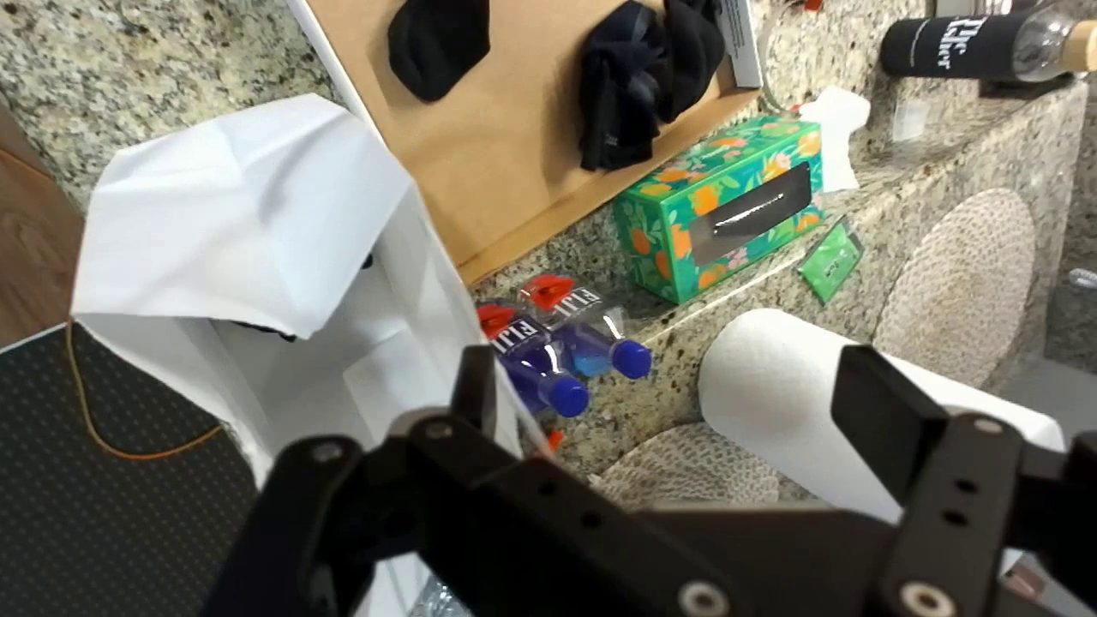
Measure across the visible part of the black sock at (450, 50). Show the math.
Physical size ≈ 8.4 cm
Endpoints: (389, 50), (488, 50)
Apparent size = 488 - 389 = 99 px
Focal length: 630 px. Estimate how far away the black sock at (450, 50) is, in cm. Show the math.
Distance from the camera = focal length × physical size / apparent size = 630 × 8.4 / 99 = 53.5 cm
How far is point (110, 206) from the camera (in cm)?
30.3
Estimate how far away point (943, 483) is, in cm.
9.3
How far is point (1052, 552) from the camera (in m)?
0.114
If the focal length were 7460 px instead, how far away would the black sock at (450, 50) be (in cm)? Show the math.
Distance from the camera = focal length × physical size / apparent size = 7460 × 8.4 / 99 = 633.0 cm
